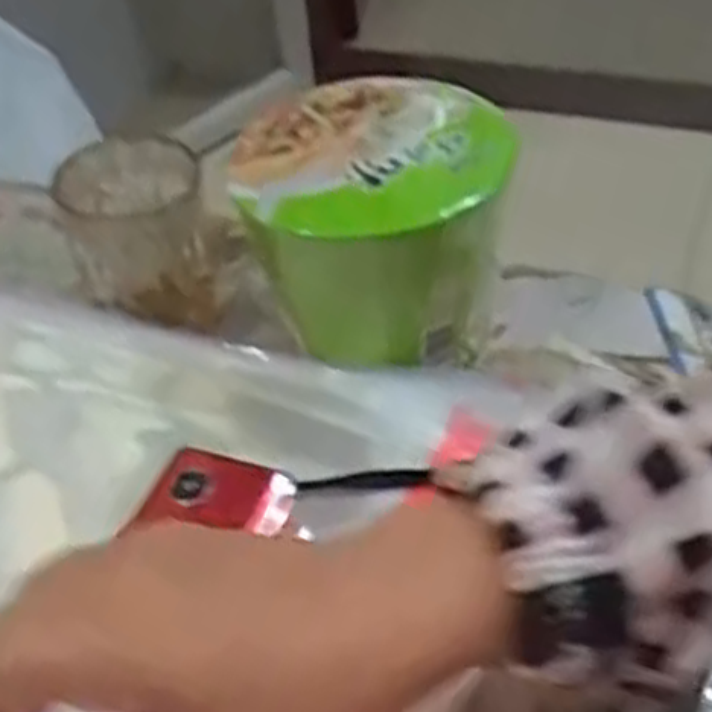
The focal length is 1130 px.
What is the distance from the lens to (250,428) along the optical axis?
53.8cm

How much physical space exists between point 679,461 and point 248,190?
274 millimetres

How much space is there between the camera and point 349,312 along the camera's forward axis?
535mm

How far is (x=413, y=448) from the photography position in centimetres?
49.0

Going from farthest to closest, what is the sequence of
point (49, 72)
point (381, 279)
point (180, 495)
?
point (49, 72) > point (381, 279) > point (180, 495)

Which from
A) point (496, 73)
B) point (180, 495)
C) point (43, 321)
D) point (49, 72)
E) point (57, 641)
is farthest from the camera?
point (496, 73)

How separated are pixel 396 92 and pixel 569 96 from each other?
7.779 ft

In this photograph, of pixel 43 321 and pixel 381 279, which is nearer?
pixel 381 279

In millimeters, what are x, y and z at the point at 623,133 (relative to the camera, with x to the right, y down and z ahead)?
(516, -431, 2182)

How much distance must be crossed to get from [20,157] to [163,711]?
116.7 cm

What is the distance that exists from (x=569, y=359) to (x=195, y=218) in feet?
0.684

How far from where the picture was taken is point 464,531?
0.312 meters

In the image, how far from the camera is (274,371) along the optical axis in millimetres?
543

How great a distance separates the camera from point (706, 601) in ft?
1.044

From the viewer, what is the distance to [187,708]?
29.2 centimetres

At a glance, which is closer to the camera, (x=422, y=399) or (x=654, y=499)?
(x=654, y=499)

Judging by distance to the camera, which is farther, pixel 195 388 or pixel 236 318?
pixel 236 318

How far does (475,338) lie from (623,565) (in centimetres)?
28.7

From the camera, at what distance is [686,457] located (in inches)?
12.24

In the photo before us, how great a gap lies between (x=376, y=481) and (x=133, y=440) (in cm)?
14.6

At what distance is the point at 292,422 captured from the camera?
20.66 inches

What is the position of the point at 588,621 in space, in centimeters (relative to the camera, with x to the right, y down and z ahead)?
(6.3, 7.3, 30.8)

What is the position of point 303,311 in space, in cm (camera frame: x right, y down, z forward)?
(-2.5, -2.1, 54.0)
